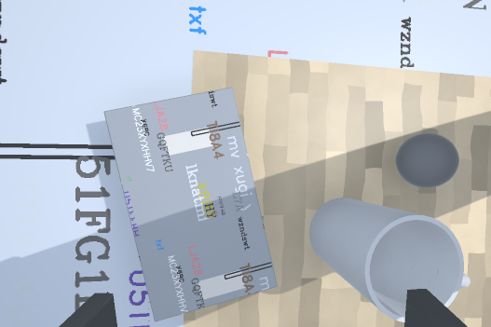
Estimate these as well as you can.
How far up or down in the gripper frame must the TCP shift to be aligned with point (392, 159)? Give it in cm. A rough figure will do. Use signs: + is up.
+2
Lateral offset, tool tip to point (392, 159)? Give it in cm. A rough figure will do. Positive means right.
+13
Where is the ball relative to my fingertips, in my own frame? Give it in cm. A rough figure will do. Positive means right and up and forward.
+14, +3, +16
